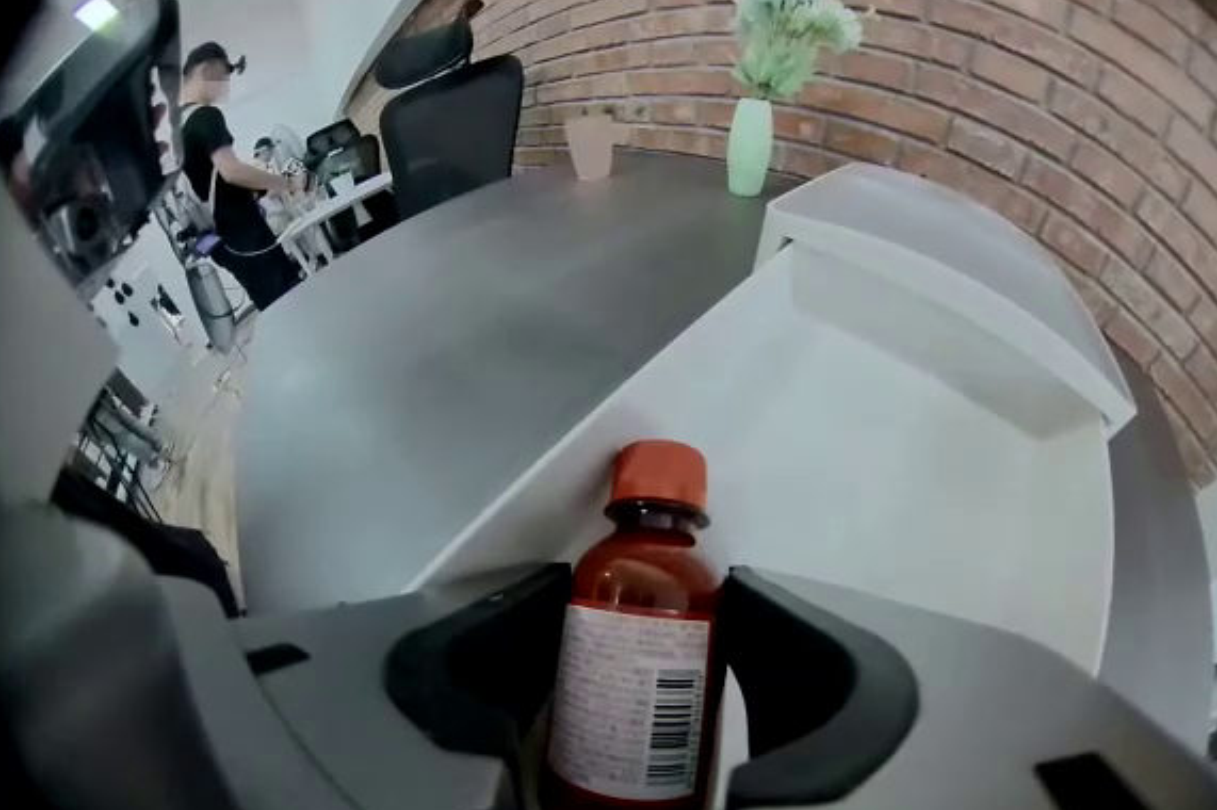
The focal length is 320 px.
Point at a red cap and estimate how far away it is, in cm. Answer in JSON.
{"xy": [648, 467], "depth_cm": 8.7}
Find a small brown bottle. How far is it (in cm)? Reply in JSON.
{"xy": [640, 672], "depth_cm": 6.5}
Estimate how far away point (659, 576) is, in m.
0.07
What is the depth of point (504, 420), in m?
0.17
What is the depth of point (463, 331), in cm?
22.5
